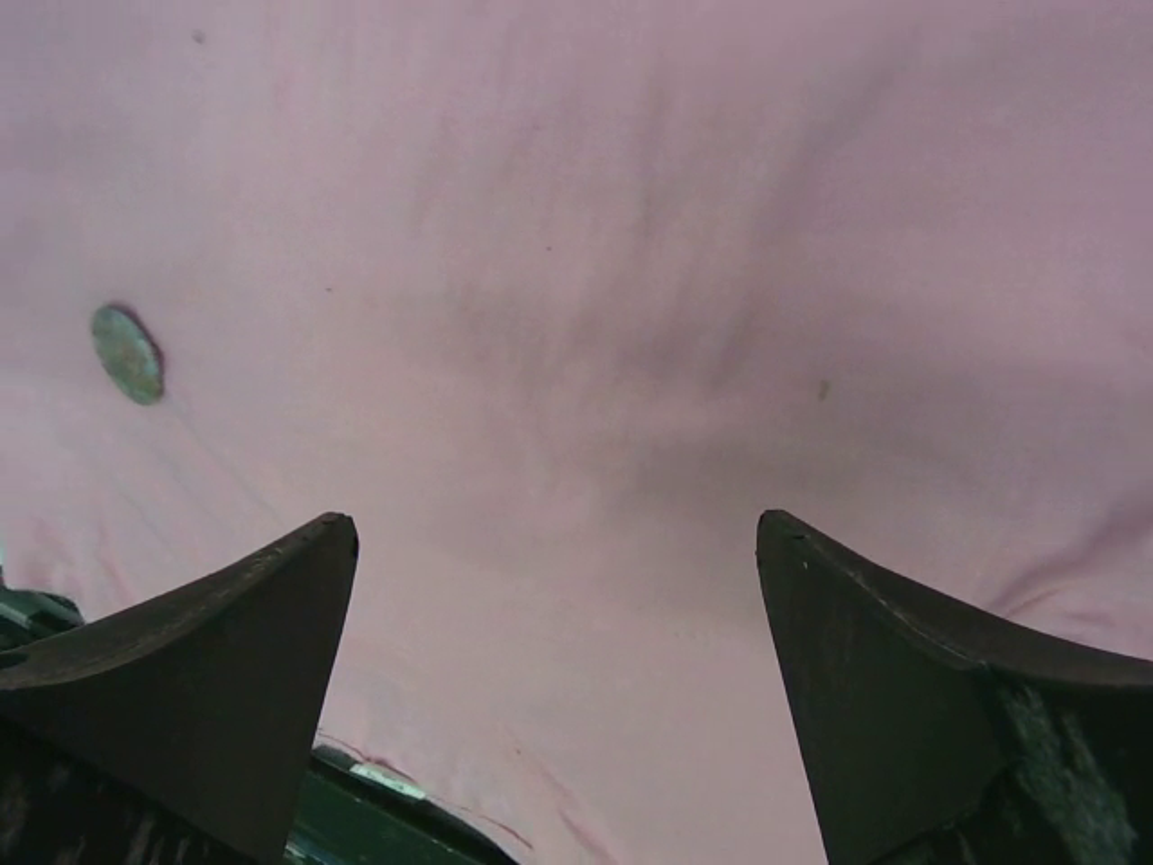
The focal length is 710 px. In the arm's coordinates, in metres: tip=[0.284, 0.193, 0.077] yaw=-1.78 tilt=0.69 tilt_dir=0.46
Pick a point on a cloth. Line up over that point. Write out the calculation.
Cloth: at (546, 289)
Spot straight below the gripper: (657, 440)
Offset right in the picture ≈ -0.034 m
Offset up in the picture ≈ 0.041 m
Picture right, in the arm's axes = (cos(yaw), sin(yaw)) = (cos(-1.78), sin(-1.78)) = (-0.208, -0.978)
Picture up, in the arm's axes = (-sin(yaw), cos(yaw)) = (0.978, -0.208)
Move = offset right × picture right + offset up × picture up = -0.034 × (-0.208, -0.978) + 0.041 × (0.978, -0.208) = (0.047, 0.025) m
Goal = tip + move = (0.284, 0.193) + (0.047, 0.025) = (0.331, 0.218) m
Distance to move = √(0.047² + 0.025²) = 0.053 m
Lined up before moving (within 0.02 m)? 0.053 ≥ 0.02, so no
